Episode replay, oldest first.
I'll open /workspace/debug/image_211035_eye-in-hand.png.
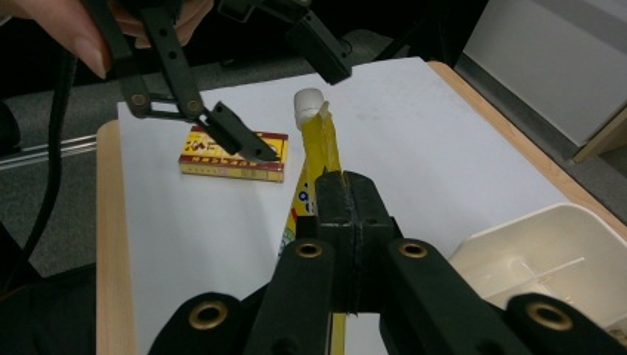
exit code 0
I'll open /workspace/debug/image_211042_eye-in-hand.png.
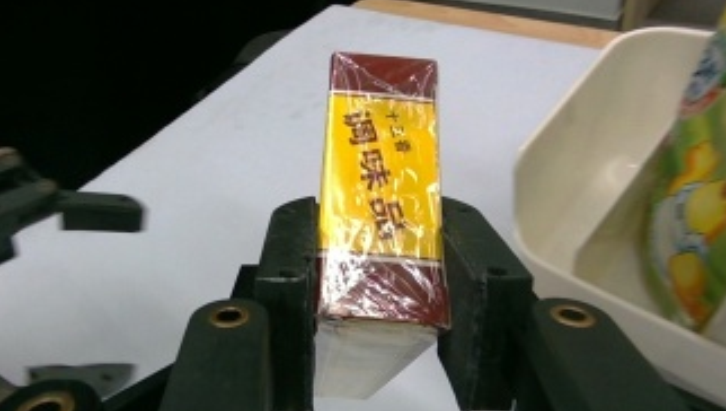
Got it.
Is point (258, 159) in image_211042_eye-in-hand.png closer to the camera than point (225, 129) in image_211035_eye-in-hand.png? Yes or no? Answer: No
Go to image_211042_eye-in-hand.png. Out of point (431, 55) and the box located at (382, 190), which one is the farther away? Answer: point (431, 55)
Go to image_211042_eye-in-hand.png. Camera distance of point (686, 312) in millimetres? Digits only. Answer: 219
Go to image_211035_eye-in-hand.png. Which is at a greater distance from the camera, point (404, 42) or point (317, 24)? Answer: point (404, 42)
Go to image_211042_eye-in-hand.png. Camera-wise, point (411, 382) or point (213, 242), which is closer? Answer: point (411, 382)
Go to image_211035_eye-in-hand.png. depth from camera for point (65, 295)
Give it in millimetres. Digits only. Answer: 393
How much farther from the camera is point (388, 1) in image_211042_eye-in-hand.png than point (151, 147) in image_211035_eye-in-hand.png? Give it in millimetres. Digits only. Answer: 201
